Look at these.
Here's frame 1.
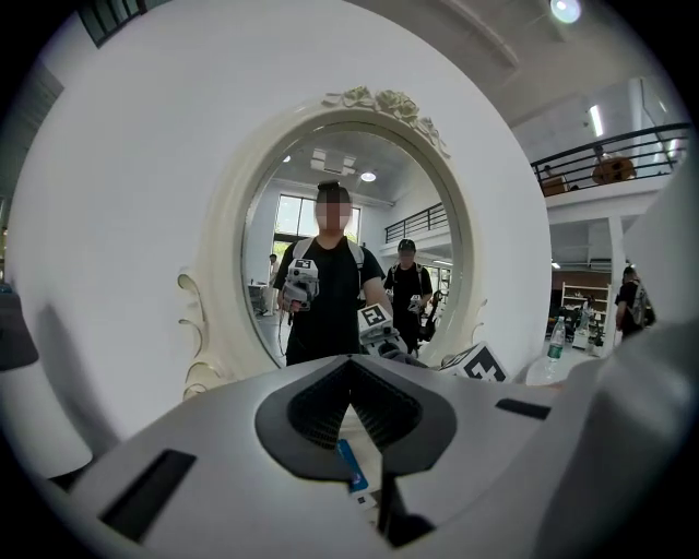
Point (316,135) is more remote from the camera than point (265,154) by 62 mm.
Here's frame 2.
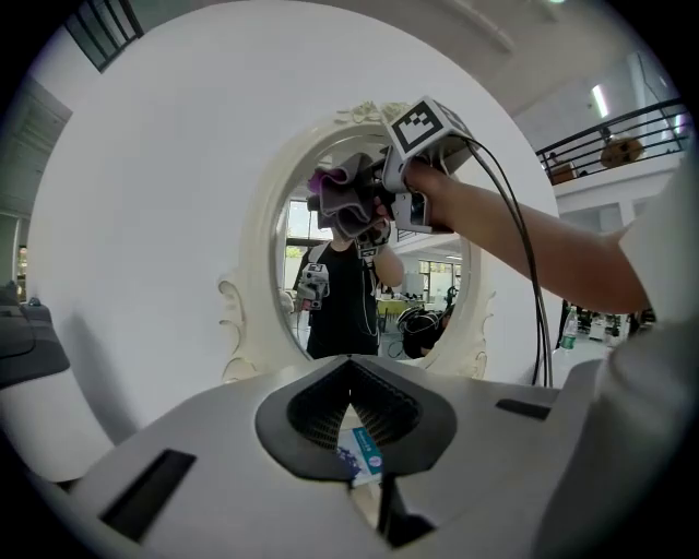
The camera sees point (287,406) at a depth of 53 mm.
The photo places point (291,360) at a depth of 241 mm.
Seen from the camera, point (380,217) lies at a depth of 285 mm.
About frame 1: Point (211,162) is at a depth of 166 mm.
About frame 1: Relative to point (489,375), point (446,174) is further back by 173 mm.
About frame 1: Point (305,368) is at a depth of 89 mm.
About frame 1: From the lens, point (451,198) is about 338 mm away.
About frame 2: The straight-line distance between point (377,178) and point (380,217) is 78 mm.
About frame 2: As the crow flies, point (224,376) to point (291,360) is 124 mm.
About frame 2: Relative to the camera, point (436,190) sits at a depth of 174 mm.
